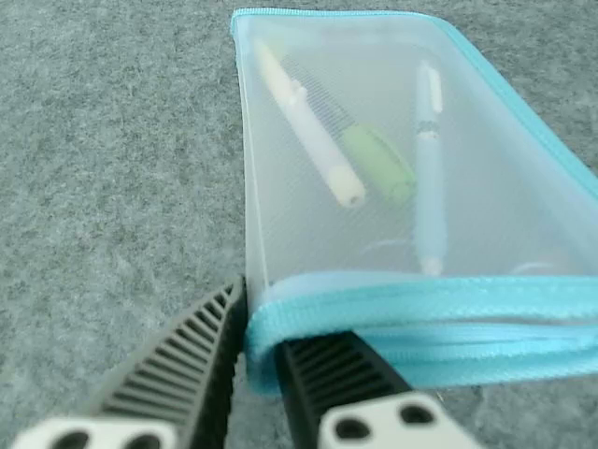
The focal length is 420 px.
Now find how far the spot at (300, 383) is from the spot at (373, 142).
(A) 204 mm
(B) 102 mm
(C) 144 mm
(D) 288 mm
-> (C)
Now find how far the spot at (163, 345) is from the spot at (345, 48).
(A) 348 mm
(B) 202 mm
-> (B)
Now find how far the spot at (592, 27) is from the spot at (110, 233).
(A) 398 mm
(B) 269 mm
(C) 123 mm
(D) 182 mm
-> (B)
Is distance camera to the spot at (373, 142) smaller than 490 mm?
(A) No
(B) Yes
-> (B)
Report the depth value at the spot at (362, 428).
(A) 47 mm
(B) 31 mm
(C) 111 mm
(D) 72 mm
-> (D)
As seen in the photo, which lies farther from the camera: the spot at (300, 383) or the spot at (592, 27)?
(A) the spot at (300, 383)
(B) the spot at (592, 27)
-> (B)
how much deeper in the frame is the spot at (345, 48) than the spot at (163, 345)
(A) 501 mm
(B) 931 mm
(C) 145 mm
(D) 270 mm
-> (C)
